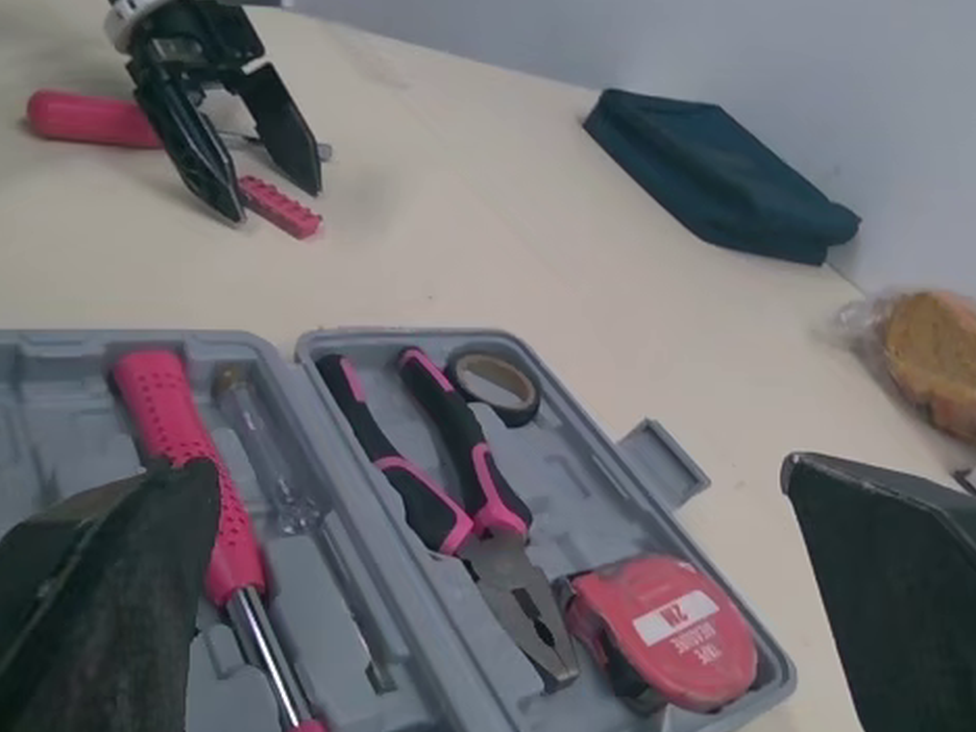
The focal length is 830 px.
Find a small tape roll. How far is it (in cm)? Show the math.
Pixel: (493, 380)
Edges: (453, 355), (537, 410)
Size in pixels = sqrt((537 - 453)**2 + (410 - 355)**2) = 100 px
Real size ~ 4.5 cm
Distance = focal length * real size / size in pixels = 830 * 4.5 / 100 = 37.4 cm
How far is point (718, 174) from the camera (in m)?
0.734
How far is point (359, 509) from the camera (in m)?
0.270
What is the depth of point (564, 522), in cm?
32.1
